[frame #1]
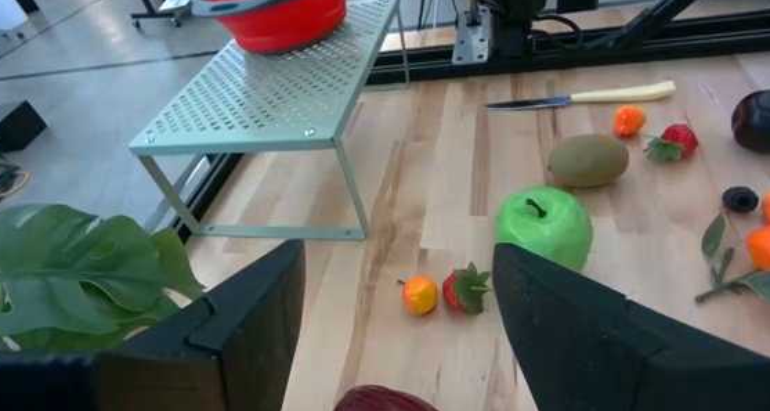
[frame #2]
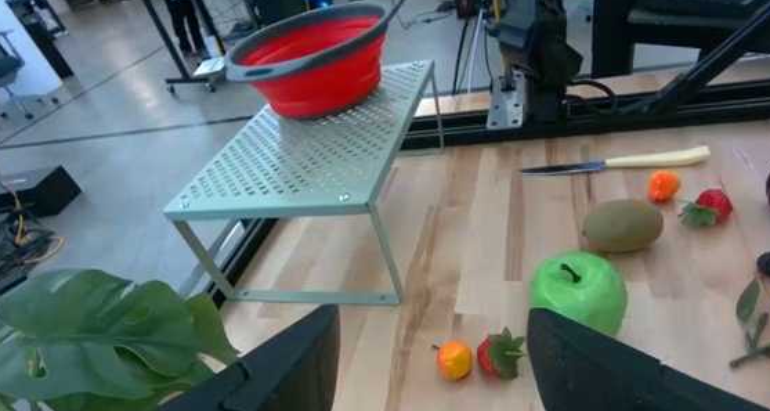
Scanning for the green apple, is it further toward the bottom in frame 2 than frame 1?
yes
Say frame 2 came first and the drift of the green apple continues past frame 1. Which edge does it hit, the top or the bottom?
the top
